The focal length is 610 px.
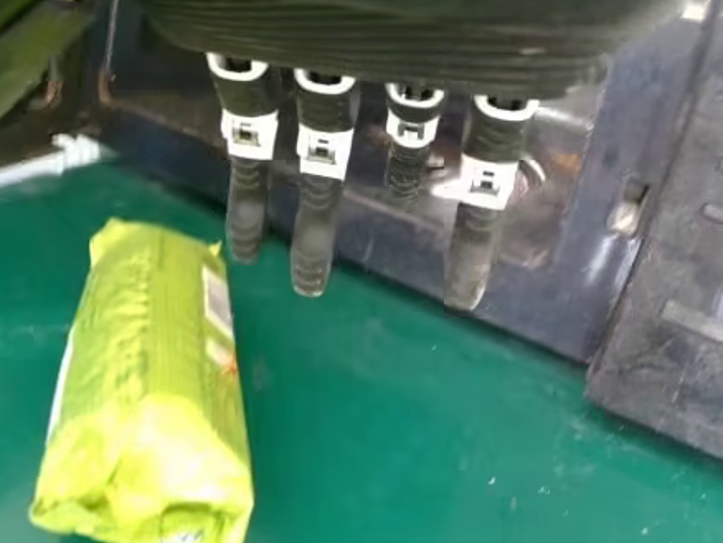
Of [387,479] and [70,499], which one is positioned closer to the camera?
[70,499]

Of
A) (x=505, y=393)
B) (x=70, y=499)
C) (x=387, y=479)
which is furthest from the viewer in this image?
(x=505, y=393)

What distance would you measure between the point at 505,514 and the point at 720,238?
4.99 inches

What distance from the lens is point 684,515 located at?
0.684 feet

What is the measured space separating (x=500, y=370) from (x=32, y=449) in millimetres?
201

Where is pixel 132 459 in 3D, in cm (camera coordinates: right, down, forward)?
(-5.4, 4.6, 13.6)

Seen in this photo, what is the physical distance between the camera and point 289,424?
22.5cm

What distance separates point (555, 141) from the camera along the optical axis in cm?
25.4

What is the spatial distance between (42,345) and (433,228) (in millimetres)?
185

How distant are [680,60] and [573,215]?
82 mm

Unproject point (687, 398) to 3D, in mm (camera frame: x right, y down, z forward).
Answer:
(134, 55, 225)

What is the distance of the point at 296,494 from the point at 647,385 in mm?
147

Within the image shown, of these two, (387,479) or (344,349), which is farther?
(344,349)

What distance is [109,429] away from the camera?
135mm

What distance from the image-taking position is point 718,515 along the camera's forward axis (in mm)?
209

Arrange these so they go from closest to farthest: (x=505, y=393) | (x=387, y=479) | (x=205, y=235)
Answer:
1. (x=387, y=479)
2. (x=505, y=393)
3. (x=205, y=235)

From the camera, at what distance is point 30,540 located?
15.3 centimetres

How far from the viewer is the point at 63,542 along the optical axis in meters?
0.156

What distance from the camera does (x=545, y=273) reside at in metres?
0.271

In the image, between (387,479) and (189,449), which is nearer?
(189,449)

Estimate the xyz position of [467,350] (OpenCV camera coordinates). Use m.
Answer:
(0.051, 0.039, 0.287)

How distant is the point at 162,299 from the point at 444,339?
152 millimetres

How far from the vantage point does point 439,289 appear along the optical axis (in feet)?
0.977
